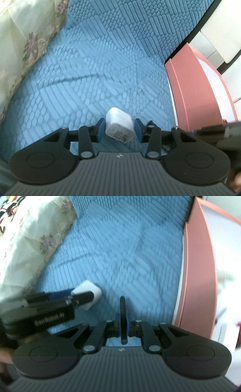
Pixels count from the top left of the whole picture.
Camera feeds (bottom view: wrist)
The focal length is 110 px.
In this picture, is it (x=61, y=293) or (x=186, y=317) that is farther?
(x=61, y=293)

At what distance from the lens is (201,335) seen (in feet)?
0.28

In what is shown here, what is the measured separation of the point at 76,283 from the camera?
0.24 meters

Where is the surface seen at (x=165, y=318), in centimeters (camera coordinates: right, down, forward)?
(8.1, 5.8, 19.1)

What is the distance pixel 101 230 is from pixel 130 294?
20.6cm

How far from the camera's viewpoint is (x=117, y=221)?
11.16 inches

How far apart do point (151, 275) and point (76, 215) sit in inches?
13.39

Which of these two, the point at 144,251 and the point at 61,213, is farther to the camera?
the point at 61,213

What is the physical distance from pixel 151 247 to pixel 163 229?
0.07 m

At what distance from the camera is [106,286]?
22.6 centimetres

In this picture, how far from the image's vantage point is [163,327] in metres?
0.08

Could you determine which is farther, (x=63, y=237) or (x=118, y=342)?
(x=63, y=237)

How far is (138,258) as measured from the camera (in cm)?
23.6

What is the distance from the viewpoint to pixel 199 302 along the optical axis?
0.11 meters

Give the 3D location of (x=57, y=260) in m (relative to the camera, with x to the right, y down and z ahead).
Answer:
(-0.191, -0.081, 0.275)

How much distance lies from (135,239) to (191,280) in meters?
0.17

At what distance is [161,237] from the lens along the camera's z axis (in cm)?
24.9
